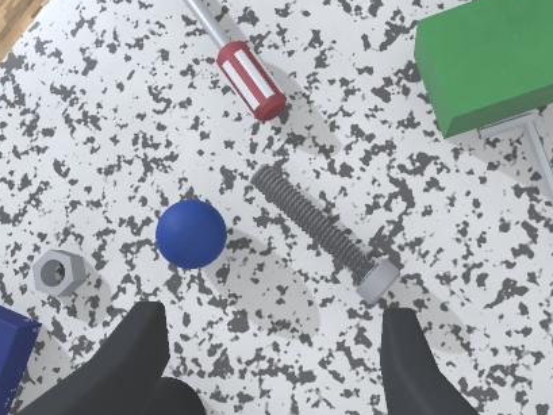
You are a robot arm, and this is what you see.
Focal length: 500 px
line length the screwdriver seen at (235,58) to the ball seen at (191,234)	10.6 centimeters.
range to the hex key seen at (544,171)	26.5 centimeters.
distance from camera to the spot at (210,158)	31.5 centimeters.
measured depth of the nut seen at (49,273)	32.4 centimeters.
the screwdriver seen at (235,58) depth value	29.4 centimeters.
